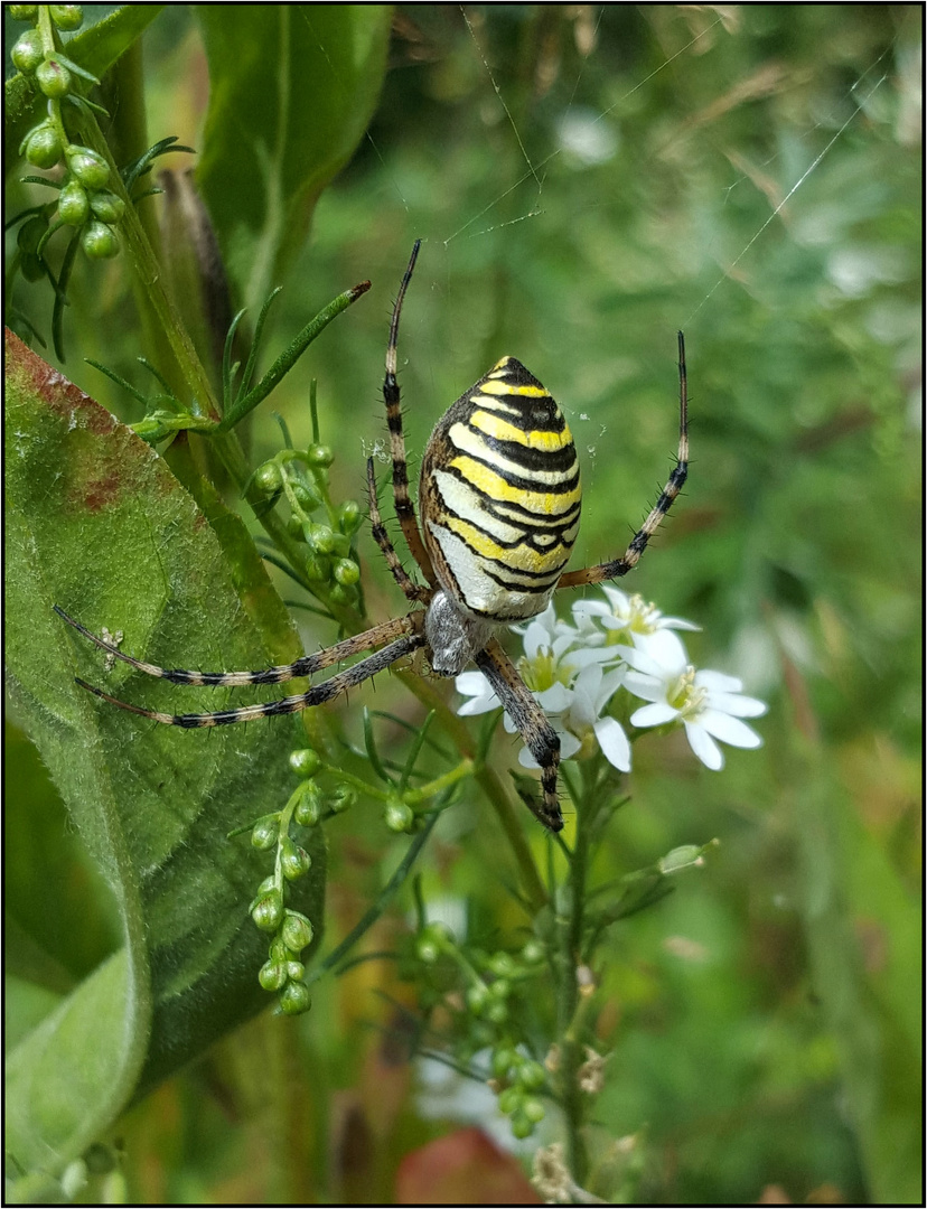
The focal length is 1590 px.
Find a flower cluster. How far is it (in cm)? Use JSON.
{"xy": [620, 668], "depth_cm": 6.9}
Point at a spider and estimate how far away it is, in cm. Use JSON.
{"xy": [460, 555], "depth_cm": 7.5}
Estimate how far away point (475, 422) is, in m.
0.071
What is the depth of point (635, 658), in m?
0.069
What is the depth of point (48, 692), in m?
0.060
